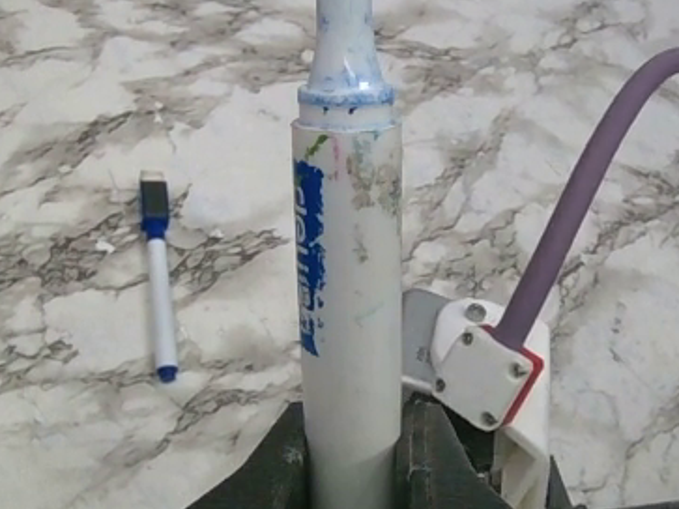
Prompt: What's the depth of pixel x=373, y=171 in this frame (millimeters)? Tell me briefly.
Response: That's 106mm.

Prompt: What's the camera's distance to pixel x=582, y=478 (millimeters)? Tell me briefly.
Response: It's about 409mm away.

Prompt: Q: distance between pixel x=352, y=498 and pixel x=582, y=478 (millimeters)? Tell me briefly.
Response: They're about 325mm apart.

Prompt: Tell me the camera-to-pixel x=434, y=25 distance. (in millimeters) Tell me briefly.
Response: That's 563mm.

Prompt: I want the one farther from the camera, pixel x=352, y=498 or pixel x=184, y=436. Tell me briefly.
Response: Pixel x=184, y=436 sits farther back.

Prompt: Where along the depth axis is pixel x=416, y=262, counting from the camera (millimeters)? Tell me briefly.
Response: Roughly 449mm from the viewpoint.

